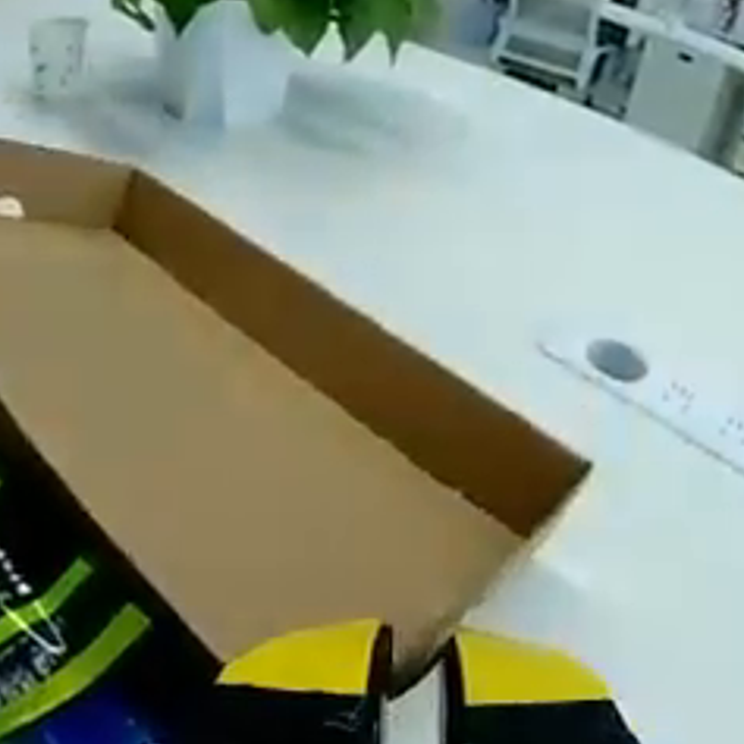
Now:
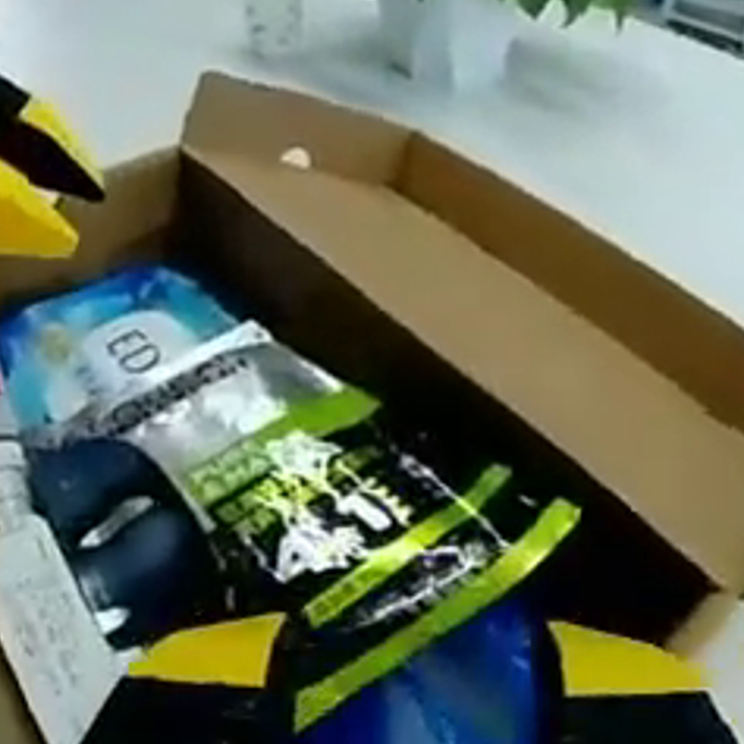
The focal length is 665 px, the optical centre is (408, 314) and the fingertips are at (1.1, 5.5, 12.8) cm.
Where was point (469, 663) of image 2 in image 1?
out of view
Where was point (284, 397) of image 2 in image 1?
out of view
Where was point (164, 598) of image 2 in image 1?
out of view
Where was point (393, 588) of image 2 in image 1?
out of view
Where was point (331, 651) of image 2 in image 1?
out of view
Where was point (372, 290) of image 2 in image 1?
out of view
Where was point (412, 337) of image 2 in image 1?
[13, 420]
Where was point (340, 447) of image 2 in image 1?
out of view
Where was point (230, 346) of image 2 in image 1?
out of view
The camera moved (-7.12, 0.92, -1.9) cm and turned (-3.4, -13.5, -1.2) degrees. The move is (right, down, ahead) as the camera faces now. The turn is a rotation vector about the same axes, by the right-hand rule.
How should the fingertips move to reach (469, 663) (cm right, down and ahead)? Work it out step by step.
Same point in image 1: out of view, so can't triangulate
Depth by eye ≈ 14.7 cm
Right of the camera ≈ 1.5 cm
Down from the camera ≈ 8.6 cm
Offset = (right, down, depth) - fingertips = (1.5, 8.6, 14.7) - (1.1, 5.5, 12.8) = (0.4, 3.1, 1.9) cm
Would closing now pinch that exact spot? no
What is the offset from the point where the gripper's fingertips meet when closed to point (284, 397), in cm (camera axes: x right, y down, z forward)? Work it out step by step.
Same point in image 1: out of view, so can't triangulate
Depth by eye ≈ 21.9 cm
Right of the camera = (x - centre x) · depth / focal length = (284 - 408) · 21.9 / 665 = -4.1 cm
Down from the camera = (y - centre y) · depth / focal length = (397 - 314) · 21.9 / 665 = 2.7 cm
Offset = (right, down, depth) - fingertips = (-4.1, 2.7, 21.9) - (1.1, 5.5, 12.8) = (-5.2, -2.8, 9.1) cm
Would closing now pinch that exact spot? no
